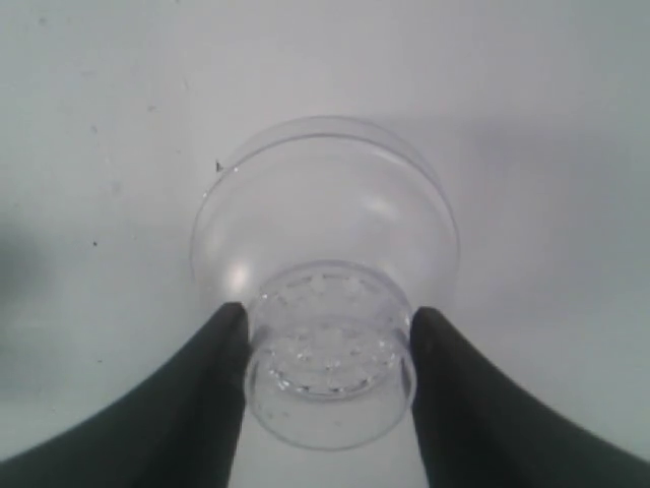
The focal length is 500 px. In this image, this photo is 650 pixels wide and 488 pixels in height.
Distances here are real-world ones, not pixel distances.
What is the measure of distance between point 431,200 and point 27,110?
0.132 m

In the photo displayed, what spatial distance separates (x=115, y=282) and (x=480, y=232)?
0.430 ft

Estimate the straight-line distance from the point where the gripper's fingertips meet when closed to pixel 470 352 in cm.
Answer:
2.9

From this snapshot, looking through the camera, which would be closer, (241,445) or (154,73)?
(154,73)

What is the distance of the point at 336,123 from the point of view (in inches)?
6.71

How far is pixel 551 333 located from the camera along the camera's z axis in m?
0.207

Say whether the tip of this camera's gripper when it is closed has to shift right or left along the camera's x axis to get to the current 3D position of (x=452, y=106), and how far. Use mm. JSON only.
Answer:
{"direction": "right", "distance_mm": 33}

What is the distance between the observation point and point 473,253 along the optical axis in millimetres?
191

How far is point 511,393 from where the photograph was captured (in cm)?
8.9

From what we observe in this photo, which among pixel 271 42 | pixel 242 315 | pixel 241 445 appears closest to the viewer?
pixel 242 315

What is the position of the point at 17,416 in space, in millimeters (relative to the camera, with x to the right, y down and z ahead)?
(-130, 80, 211)

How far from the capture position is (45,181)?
174 millimetres

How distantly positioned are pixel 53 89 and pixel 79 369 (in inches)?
4.17

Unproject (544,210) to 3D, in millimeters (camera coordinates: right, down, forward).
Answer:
(69, -2, 187)

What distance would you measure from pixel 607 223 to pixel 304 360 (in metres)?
0.129

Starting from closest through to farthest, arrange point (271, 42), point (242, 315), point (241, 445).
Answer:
point (242, 315)
point (271, 42)
point (241, 445)

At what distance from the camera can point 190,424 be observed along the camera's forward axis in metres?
0.077

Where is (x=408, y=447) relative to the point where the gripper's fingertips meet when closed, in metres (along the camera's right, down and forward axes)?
(0.026, 0.067, 0.112)

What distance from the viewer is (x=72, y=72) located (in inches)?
6.35

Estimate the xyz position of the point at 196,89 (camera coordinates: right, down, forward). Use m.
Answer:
(-0.046, -0.039, 0.165)

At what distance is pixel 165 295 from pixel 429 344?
0.385 feet

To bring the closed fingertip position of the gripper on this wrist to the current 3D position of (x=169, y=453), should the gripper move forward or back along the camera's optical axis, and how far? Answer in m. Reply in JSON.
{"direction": "back", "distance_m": 0.053}

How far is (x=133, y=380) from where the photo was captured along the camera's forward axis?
0.678 feet

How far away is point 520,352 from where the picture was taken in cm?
20.9

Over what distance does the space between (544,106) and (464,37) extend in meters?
0.035

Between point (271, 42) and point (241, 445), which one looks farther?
point (241, 445)

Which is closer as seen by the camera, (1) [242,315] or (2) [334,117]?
(1) [242,315]
